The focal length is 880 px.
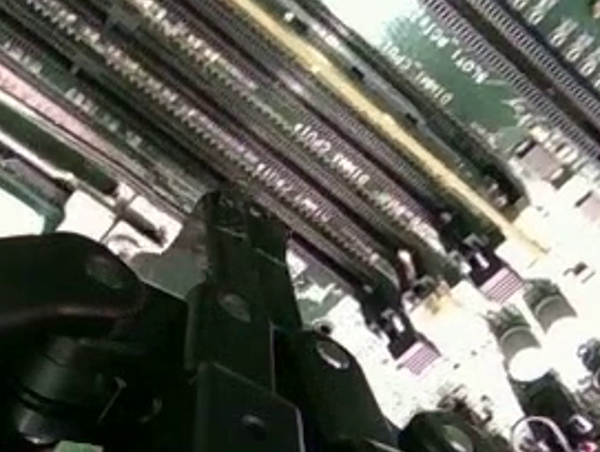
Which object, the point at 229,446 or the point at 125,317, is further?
the point at 125,317

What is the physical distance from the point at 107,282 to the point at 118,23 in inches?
2.22

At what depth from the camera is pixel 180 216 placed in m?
0.166

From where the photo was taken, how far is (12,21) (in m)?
0.146

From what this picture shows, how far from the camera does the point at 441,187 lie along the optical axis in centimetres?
16.7

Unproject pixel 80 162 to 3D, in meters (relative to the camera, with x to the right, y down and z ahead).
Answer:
(-0.040, -0.012, 0.159)

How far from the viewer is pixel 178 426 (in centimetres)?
9.1

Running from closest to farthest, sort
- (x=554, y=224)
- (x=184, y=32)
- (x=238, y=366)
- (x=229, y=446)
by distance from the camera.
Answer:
(x=229, y=446) < (x=238, y=366) < (x=184, y=32) < (x=554, y=224)

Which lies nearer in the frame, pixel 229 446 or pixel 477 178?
pixel 229 446

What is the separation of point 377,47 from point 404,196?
2.8 centimetres

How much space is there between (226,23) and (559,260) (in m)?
0.082

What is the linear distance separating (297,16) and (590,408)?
0.355 ft

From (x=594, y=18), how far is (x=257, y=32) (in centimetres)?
5.7

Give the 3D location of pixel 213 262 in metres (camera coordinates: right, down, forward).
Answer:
(-0.013, 0.006, 0.132)

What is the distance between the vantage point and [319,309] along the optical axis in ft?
0.596

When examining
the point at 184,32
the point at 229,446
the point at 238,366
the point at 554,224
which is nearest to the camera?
the point at 229,446

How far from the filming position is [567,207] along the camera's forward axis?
0.177m

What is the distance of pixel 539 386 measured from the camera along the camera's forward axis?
194 millimetres

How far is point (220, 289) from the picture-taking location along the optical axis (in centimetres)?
12.4

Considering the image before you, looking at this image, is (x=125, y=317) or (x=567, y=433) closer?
(x=125, y=317)

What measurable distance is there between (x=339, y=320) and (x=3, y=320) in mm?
100

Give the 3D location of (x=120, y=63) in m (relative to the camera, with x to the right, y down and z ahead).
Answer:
(-0.031, -0.028, 0.151)

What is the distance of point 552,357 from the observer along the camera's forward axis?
184 millimetres
